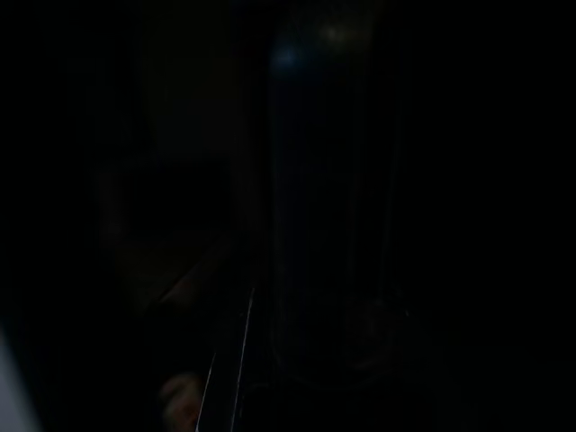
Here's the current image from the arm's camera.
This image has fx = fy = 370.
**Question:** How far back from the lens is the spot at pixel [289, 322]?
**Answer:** 0.065 m

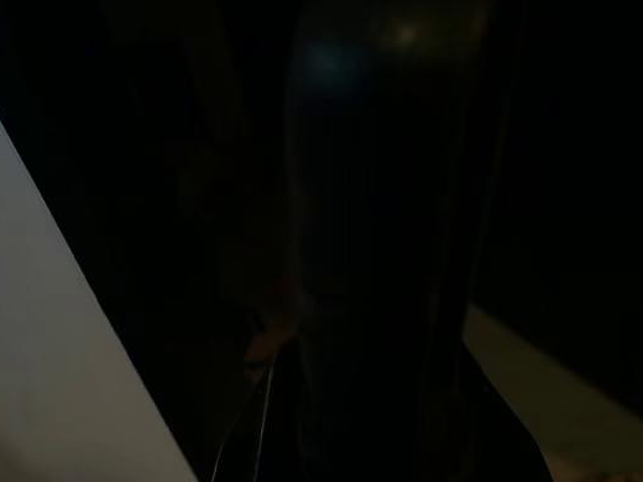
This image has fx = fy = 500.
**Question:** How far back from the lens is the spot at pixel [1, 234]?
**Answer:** 0.382 m

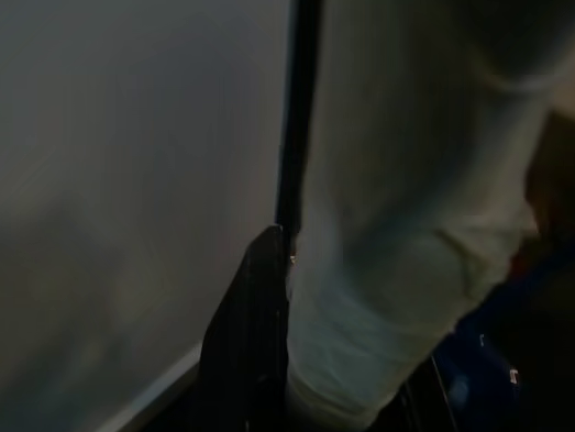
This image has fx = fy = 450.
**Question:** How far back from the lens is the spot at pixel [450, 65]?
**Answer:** 0.046 m

